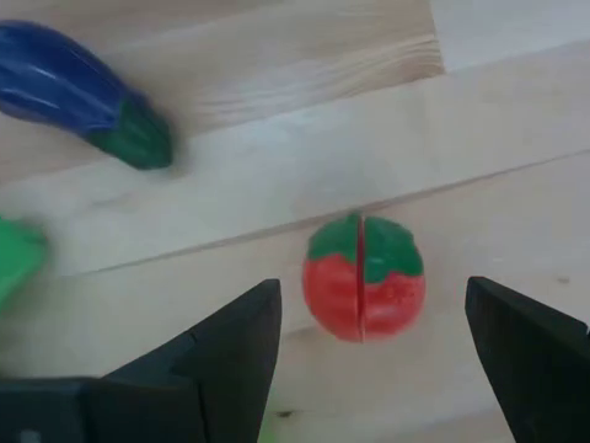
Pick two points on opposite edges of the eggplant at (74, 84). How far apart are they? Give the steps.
True size ≈ 2.8 cm
Opposite edges: (57, 126), (88, 52)
Size in pixels = sqrt((88 - 57)^2 + (126 - 52)^2) = 80 px
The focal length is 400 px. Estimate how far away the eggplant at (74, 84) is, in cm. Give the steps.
Depth = focal length * true size / size in pixels = 400 * 2.8 / 80 = 14.0 cm
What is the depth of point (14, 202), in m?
0.166
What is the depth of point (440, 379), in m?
0.167
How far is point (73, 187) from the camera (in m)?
0.166
